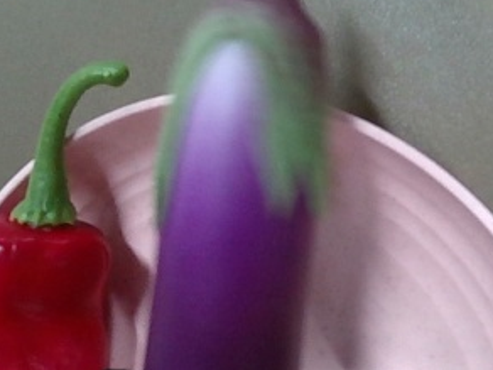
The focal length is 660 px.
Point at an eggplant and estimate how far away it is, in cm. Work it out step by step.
Location: (243, 157)
Edges: (159, 238), (309, 251)
Size in the image = sqrt((309 - 159)^2 + (251 - 238)^2) = 151 px
Actual size ≈ 3.3 cm
Distance = focal length * actual size / size in the image = 660 * 3.3 / 151 = 14.4 cm
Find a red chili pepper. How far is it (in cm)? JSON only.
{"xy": [34, 266], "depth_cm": 17.7}
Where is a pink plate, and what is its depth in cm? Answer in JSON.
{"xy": [427, 293], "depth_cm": 17.3}
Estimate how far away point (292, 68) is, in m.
0.139
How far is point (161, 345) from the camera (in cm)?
14.2
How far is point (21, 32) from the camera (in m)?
0.236
